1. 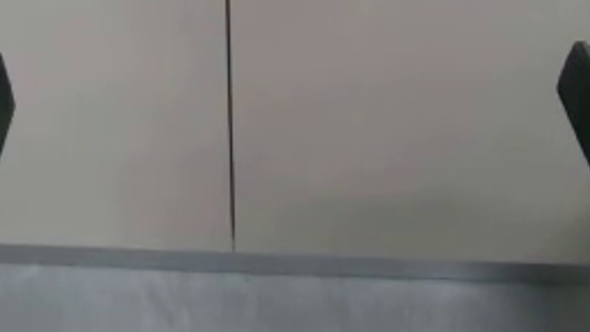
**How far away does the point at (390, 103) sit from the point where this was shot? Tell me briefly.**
I'd estimate 61.2 centimeters.

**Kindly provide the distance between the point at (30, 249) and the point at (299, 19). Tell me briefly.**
Best guess: 50.0 centimeters.

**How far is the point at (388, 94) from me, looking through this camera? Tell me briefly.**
60.2 centimeters from the camera.

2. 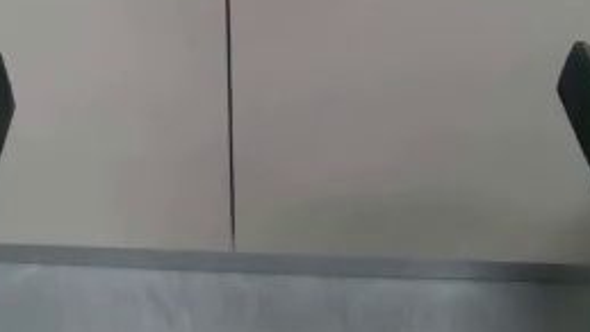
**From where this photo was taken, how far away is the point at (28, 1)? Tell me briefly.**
52.8 centimeters, roughly.

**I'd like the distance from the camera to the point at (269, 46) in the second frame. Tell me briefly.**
It's about 56.4 centimeters away.

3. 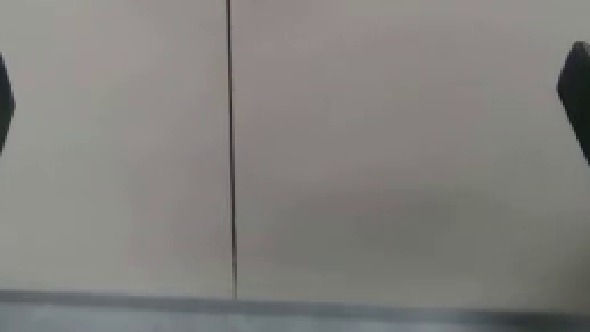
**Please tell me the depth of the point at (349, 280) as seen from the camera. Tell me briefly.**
80.8 centimeters.

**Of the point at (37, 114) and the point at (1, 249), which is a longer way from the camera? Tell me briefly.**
The farther one is the point at (1, 249).

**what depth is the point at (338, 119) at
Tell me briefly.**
It's 62.1 centimeters away.

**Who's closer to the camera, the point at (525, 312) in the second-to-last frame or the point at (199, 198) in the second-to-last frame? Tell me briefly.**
The point at (199, 198) in the second-to-last frame is closest.

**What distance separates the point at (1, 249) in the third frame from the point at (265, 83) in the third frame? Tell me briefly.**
They're about 36.7 centimeters apart.

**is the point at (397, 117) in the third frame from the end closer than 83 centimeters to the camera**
yes

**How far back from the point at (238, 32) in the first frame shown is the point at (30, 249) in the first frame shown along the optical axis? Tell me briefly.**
Around 31.7 centimeters deeper.

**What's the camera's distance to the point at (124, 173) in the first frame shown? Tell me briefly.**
Around 67.6 centimeters.

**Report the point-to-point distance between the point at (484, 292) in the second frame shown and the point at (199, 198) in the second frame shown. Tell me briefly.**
Somewhere around 37.8 centimeters.

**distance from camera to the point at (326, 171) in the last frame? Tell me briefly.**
It's 67.0 centimeters away.

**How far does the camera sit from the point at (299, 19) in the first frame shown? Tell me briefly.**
Maybe 54.5 centimeters.

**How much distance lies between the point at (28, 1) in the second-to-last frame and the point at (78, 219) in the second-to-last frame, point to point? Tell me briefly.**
Approximately 26.7 centimeters.

